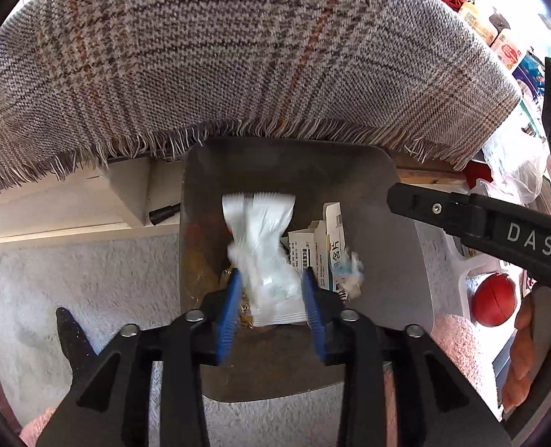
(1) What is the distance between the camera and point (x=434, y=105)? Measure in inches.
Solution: roughly 5.3 in
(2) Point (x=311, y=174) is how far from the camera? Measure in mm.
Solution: roughly 160 mm
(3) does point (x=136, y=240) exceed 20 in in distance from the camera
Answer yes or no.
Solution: no
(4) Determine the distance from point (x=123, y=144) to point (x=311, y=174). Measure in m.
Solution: roughly 0.146 m
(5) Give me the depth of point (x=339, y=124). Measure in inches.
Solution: roughly 6.4 in
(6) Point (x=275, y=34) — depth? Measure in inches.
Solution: roughly 3.2 in
